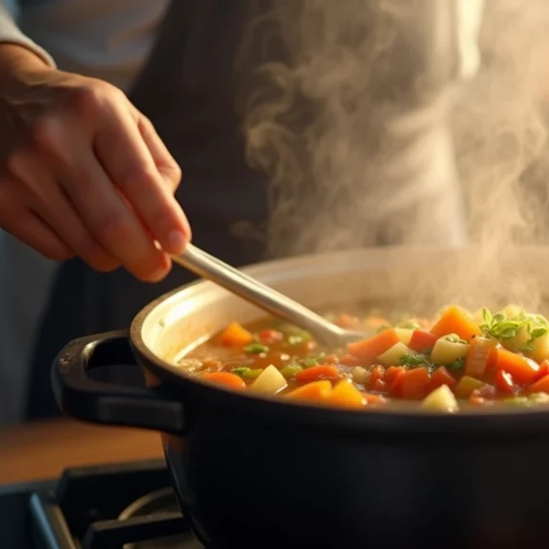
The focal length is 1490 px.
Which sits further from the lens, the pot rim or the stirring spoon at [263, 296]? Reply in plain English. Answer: The more distant is the stirring spoon.
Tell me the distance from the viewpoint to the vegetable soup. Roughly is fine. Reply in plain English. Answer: Roughly 74 centimeters.
